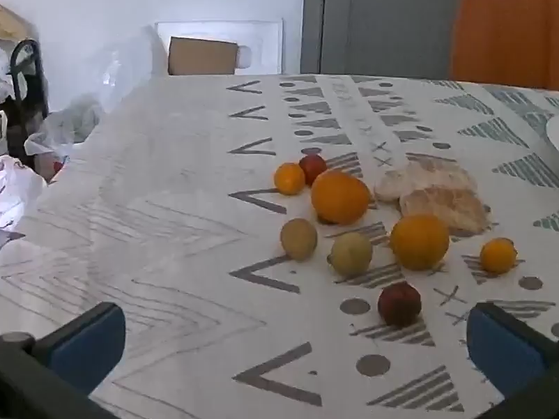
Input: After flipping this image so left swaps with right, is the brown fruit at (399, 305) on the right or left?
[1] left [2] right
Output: [1] left
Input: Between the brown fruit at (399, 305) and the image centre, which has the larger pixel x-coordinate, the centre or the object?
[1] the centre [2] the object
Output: [2] the object
